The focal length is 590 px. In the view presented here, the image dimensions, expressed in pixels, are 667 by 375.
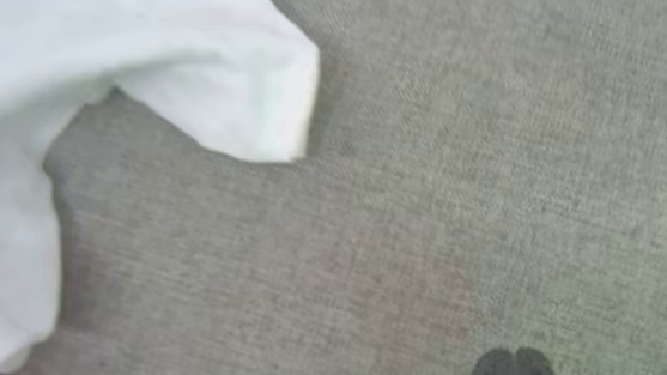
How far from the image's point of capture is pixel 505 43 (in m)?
0.155

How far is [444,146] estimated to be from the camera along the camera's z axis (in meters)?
0.150

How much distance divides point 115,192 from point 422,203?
7.4 centimetres

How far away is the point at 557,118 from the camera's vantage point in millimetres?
146

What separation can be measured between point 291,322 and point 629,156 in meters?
0.092

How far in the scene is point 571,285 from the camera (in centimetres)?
13.3

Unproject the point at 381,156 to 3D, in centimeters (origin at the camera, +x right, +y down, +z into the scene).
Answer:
(1.2, -0.7, 15.2)

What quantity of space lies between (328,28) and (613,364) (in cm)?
11.1

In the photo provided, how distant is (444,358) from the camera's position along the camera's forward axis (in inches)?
5.29

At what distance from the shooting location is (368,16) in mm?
165

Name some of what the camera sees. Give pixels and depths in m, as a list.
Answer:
- white sleeve (40,49): 0.156 m

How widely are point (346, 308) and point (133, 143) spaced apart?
6.8 cm

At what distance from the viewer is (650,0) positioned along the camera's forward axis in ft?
0.495

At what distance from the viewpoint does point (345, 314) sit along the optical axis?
0.467 ft

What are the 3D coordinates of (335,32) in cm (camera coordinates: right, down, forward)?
(0.2, -3.9, 16.5)
